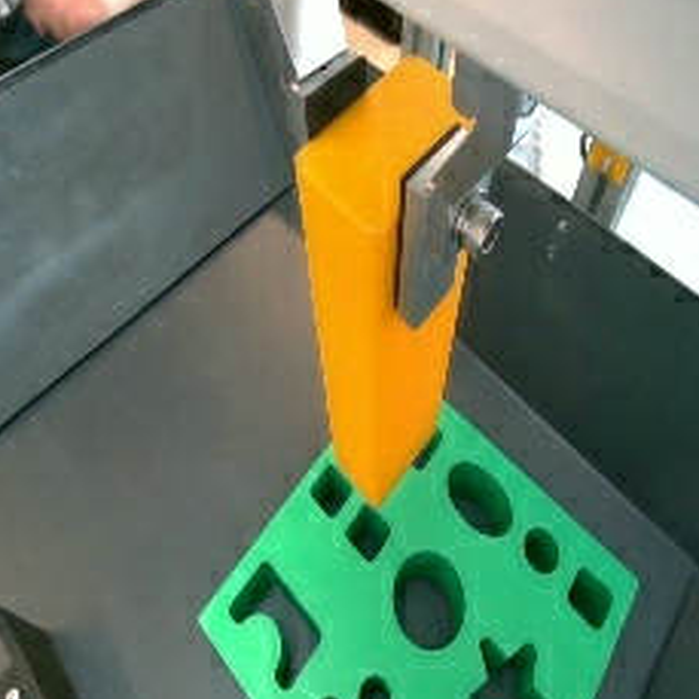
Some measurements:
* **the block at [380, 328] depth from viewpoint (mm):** 146
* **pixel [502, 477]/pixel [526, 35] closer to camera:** pixel [526, 35]
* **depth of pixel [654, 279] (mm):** 345
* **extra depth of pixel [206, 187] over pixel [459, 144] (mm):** 433
